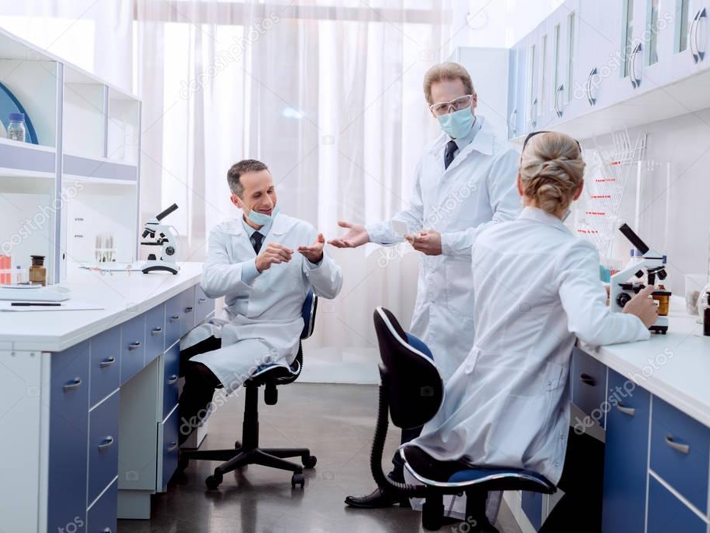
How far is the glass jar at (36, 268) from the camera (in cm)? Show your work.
Edge pixels: (38, 255), (37, 284)
True size ~ 9.6 cm
Apparent size = sqrt((38 - 37)**2 + (284 - 255)**2) = 29 px
Focal length ~ 780 px
Distance = focal length * true size / apparent size = 780 * 9.6 / 29 = 258.2 cm
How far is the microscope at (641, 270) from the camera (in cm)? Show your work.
Edge pixels: (622, 223), (663, 334)
True size ~ 31.1 cm
Apparent size = sqrt((663 - 622)**2 + (334 - 223)**2) = 118 px
Distance = focal length * true size / apparent size = 780 * 31.1 / 118 = 205.6 cm
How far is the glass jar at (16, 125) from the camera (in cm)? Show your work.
Edge pixels: (16, 112), (16, 141)
True size ~ 9.4 cm
Apparent size = 141 - 112 = 29 px
Distance = focal length * true size / apparent size = 780 * 9.4 / 29 = 252.8 cm
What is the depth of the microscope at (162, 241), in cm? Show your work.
Edge pixels: (174, 203), (174, 274)
True size ~ 30.8 cm
Apparent size = 274 - 203 = 71 px
Distance = focal length * true size / apparent size = 780 * 30.8 / 71 = 338.4 cm
